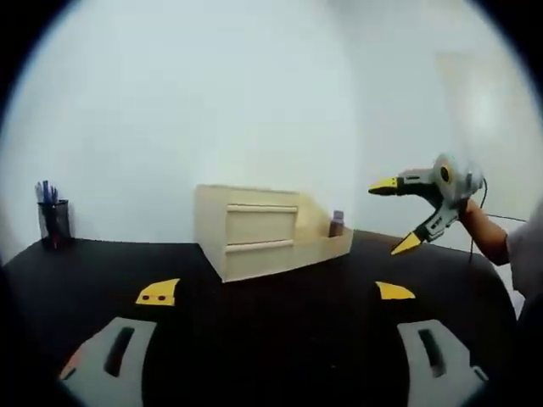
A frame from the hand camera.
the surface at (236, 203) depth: 10in
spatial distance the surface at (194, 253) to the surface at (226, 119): 14in
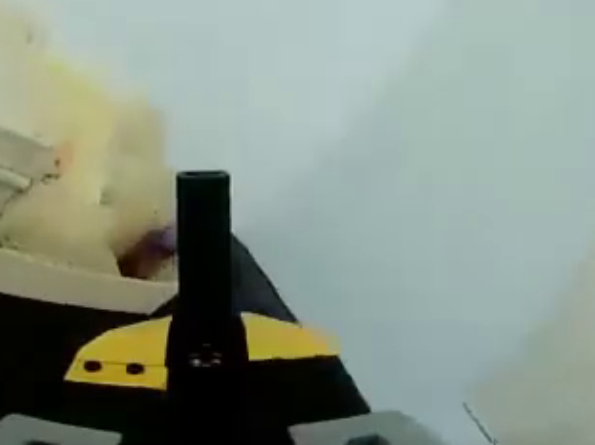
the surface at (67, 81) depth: 12in
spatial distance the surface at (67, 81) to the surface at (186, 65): 7in
